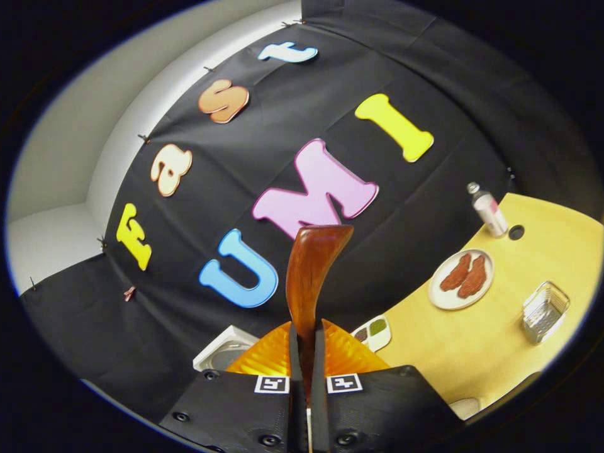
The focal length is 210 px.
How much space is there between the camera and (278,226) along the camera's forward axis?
2.229 ft

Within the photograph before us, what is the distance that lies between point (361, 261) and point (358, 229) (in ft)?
0.414

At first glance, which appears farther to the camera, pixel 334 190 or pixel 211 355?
pixel 334 190

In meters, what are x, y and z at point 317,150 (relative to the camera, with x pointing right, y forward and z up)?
(0.050, 0.620, 0.287)

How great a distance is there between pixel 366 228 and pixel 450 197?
13.67 inches

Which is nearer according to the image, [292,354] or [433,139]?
[292,354]

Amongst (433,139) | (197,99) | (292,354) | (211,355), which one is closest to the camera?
(292,354)

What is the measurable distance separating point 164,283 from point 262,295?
1.670ft

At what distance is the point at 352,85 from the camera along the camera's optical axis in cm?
56.4

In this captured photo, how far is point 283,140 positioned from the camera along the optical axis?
0.632 m

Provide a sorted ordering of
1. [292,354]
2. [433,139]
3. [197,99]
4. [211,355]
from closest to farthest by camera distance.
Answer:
1. [292,354]
2. [211,355]
3. [433,139]
4. [197,99]

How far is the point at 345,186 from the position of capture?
0.627 meters

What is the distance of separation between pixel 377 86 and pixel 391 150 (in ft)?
1.060

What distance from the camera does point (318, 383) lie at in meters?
0.060

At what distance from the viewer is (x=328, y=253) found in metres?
0.100

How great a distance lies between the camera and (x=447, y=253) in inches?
23.42

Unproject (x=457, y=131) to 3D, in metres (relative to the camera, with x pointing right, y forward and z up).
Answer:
(0.594, 0.512, 0.424)

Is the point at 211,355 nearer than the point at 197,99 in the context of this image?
Yes

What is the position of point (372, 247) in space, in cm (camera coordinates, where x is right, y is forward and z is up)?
(23.7, 64.3, -8.0)

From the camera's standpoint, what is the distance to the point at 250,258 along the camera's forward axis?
27.98 inches

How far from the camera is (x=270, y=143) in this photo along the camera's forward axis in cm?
63.8

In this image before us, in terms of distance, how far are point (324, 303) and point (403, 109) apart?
0.875 meters
